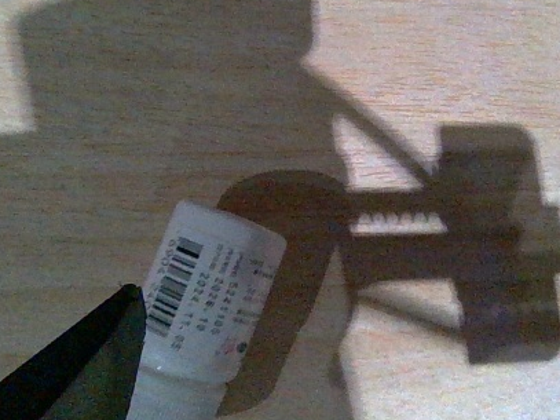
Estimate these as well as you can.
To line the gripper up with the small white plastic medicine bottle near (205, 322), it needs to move 1.3 inches left.
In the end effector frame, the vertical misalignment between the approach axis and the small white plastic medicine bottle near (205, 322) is 0.7 inches down.
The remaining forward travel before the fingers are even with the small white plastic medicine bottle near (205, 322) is 0.6 inches.
